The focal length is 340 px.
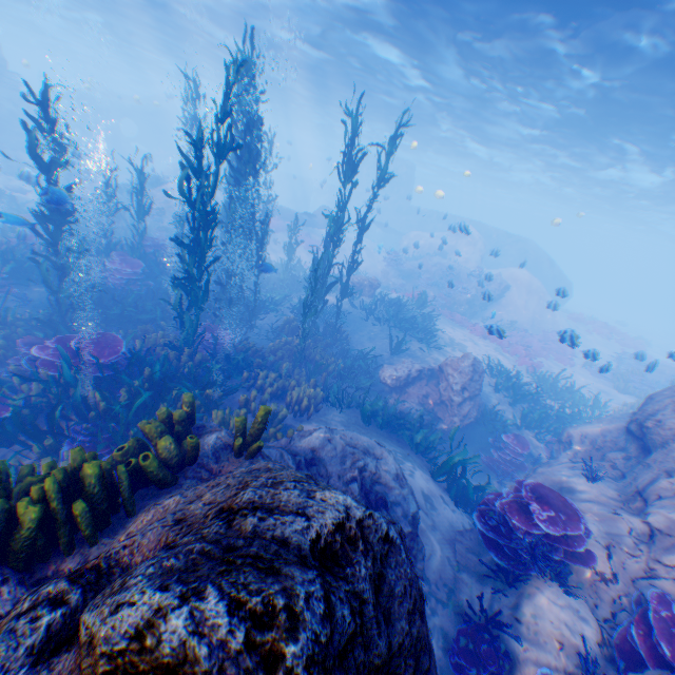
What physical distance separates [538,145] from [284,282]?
2262cm

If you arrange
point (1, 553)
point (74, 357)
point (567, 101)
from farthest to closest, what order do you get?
point (567, 101) → point (74, 357) → point (1, 553)

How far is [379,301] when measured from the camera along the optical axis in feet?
57.3

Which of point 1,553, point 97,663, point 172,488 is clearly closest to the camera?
point 97,663

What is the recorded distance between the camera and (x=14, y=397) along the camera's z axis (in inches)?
245

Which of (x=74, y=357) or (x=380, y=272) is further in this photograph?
(x=380, y=272)

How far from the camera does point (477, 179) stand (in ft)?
169

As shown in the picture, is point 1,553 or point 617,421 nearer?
point 1,553

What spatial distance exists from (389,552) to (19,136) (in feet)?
128

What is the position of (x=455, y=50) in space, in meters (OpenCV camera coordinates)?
(5.28, -12.89, 15.14)

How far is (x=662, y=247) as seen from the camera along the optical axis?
66688 millimetres

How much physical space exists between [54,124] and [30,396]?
5826 millimetres

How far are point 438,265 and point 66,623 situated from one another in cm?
2752

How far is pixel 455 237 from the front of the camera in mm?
31203

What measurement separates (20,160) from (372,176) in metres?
34.4

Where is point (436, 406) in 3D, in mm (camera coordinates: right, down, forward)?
(3461, 2424, 11844)

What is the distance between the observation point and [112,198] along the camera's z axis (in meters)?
11.8

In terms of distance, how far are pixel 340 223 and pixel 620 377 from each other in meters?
19.7

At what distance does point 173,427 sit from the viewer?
4.41 m

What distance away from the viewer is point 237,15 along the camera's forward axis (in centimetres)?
1838

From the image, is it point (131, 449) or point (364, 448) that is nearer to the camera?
point (131, 449)

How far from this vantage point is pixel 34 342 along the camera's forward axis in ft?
25.9

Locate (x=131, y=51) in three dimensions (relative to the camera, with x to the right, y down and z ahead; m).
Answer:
(-21.33, -29.62, 34.91)
